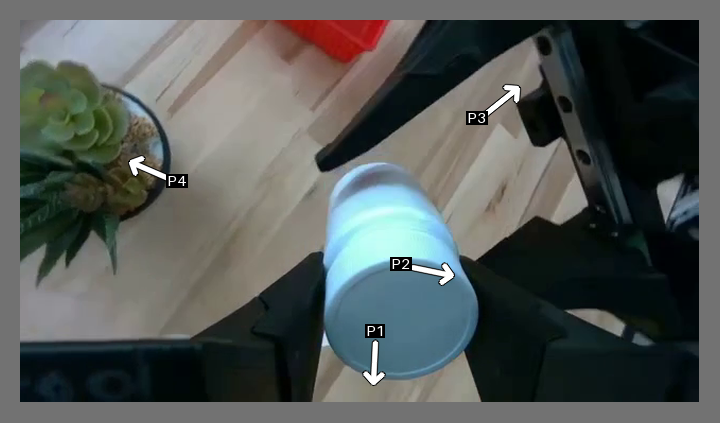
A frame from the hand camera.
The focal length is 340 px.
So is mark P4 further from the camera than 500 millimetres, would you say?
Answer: No.
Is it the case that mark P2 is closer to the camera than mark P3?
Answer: Yes.
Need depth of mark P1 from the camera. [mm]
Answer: 341 millimetres.
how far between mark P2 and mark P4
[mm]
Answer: 249 millimetres.
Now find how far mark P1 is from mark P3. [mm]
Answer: 393 millimetres.
